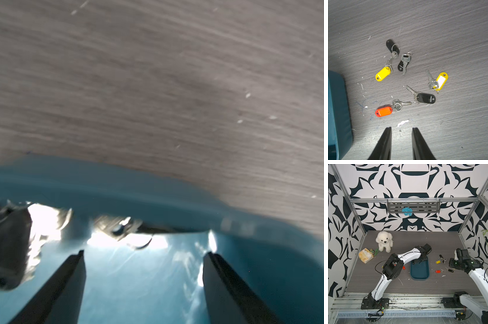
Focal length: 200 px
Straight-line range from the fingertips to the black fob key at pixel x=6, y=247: 6.4 cm.
